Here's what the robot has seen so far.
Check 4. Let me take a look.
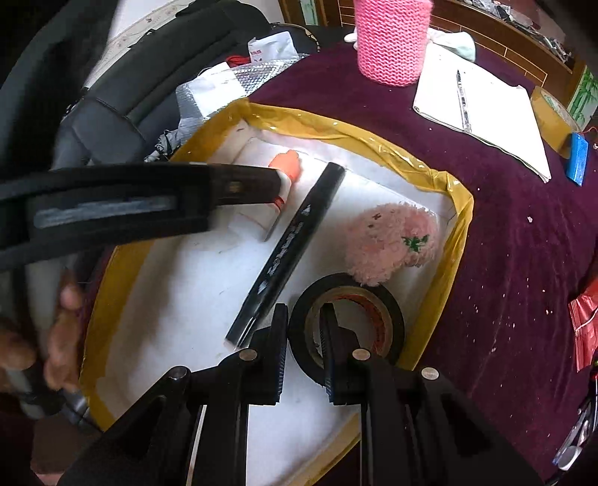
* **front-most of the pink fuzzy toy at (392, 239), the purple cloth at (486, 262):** the pink fuzzy toy
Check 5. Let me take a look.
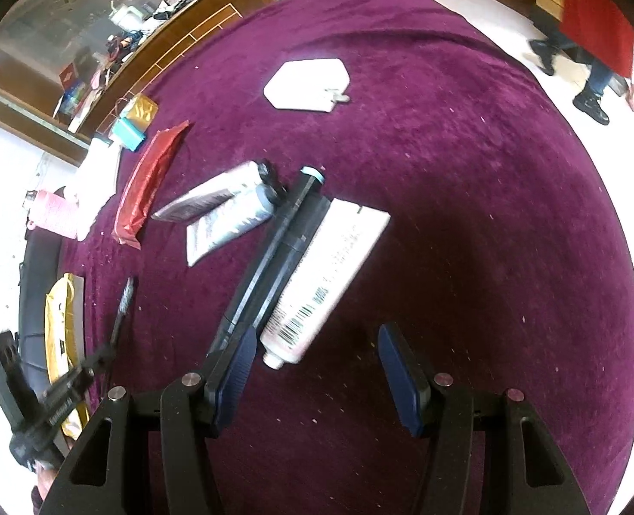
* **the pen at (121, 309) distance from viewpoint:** 234 millimetres
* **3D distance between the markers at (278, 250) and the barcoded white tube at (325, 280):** 35 millimetres
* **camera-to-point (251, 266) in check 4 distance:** 147 millimetres
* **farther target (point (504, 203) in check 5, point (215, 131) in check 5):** point (215, 131) in check 5
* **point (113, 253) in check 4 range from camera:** 121 millimetres
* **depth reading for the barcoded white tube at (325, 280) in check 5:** 141 millimetres
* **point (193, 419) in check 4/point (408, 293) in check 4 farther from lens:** point (408, 293) in check 4
